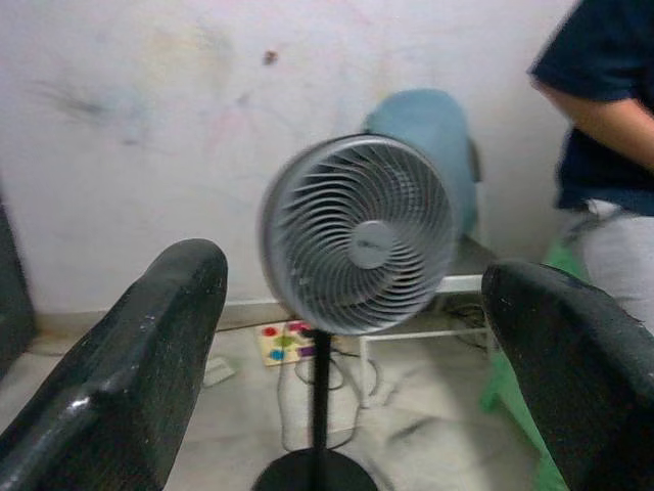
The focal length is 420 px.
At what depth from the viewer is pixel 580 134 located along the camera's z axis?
2.694 feet

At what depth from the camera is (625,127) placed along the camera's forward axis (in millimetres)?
700

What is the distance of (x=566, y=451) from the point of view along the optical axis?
0.07 metres

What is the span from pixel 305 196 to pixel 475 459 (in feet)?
2.86

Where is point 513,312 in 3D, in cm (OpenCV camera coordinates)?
(3.9, 1.5, 9.0)

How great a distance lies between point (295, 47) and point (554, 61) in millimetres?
690

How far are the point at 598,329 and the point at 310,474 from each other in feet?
2.86

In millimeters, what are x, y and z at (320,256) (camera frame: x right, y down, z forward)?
(-15, 15, 531)

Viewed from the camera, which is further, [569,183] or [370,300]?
[569,183]

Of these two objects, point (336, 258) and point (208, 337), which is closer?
point (208, 337)

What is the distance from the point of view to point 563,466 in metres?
0.07

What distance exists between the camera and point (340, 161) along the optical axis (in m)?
0.50

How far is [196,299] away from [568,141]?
97.0 centimetres

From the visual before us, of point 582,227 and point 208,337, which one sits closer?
point 208,337

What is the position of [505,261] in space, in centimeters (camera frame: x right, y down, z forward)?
(4.1, 0.4, 9.8)

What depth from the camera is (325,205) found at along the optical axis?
20.06 inches

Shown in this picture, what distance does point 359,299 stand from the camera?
0.57m

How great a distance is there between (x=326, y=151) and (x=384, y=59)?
0.86 m

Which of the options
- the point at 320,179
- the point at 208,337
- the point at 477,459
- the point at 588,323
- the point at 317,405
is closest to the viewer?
the point at 588,323

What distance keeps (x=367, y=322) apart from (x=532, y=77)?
0.59 meters

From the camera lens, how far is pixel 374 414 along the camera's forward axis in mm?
1113

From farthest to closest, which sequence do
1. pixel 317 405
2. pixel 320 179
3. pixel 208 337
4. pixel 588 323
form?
pixel 317 405 → pixel 320 179 → pixel 208 337 → pixel 588 323

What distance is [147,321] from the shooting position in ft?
0.21
